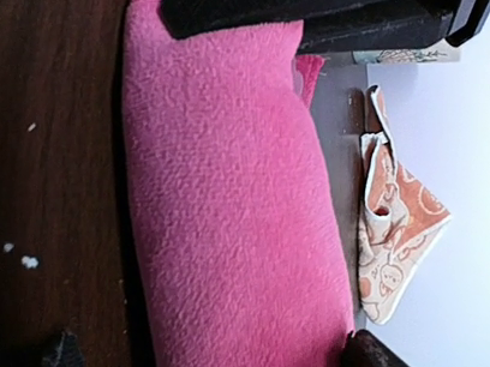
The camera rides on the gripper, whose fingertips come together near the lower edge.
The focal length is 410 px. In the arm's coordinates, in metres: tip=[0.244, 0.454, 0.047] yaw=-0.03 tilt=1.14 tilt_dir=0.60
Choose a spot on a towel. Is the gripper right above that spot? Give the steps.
Towel: pixel (245, 278)
Spot straight below the gripper: (214, 356)
Error right in the picture: about -0.001 m
Error up in the picture: about 0.021 m
Picture right, in the arm's axes = (cos(yaw), sin(yaw)) = (cos(-0.03), sin(-0.03)) = (1.000, -0.030)
Picture up, in the arm's axes = (-sin(yaw), cos(yaw)) = (0.030, 1.000)
Move = error right * picture right + error up * picture up = -0.001 * (1.000, -0.030) + 0.021 * (0.030, 1.000) = (0.000, 0.021) m
New position = tip + move = (0.244, 0.454) + (0.000, 0.021) = (0.244, 0.475) m
Length of the move = sqrt(0.000^2 + 0.021^2) = 0.021 m
Lined up (within 0.02 m)? 0.021 >= 0.02, so no
